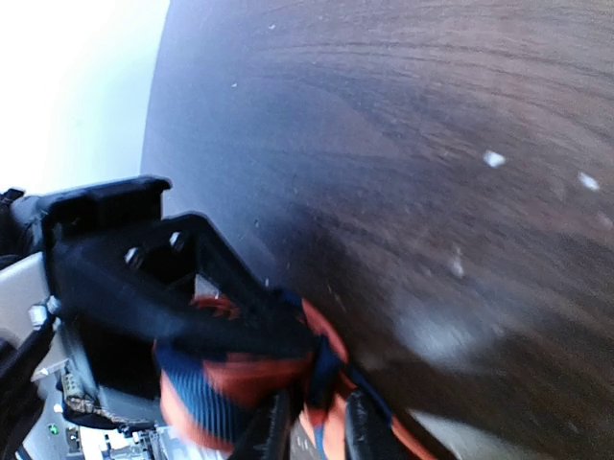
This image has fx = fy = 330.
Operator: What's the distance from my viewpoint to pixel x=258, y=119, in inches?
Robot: Along the camera's viewing axis, pixel x=258, y=119 is 6 inches out.
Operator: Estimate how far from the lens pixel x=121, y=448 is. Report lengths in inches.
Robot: From the viewpoint of this photo, pixel x=121, y=448 is 86 inches away.
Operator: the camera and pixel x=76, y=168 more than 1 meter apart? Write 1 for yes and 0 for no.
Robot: 0
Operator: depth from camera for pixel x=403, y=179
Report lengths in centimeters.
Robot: Seen from the camera, pixel x=403, y=179 lies at a depth of 8 centimeters.
